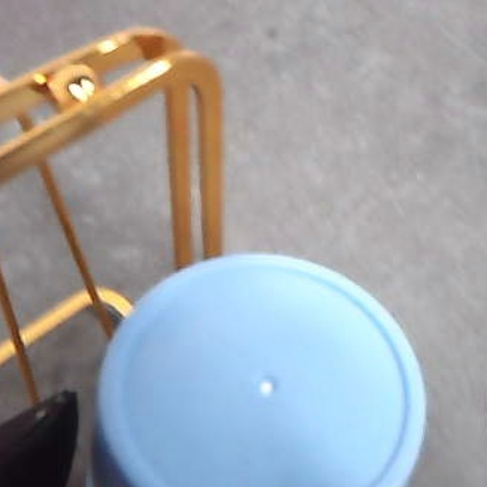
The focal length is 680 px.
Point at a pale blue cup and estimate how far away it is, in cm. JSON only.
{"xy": [262, 401], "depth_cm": 11.4}
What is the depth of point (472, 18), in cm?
42.8
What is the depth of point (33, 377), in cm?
27.9
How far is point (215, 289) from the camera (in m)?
0.128
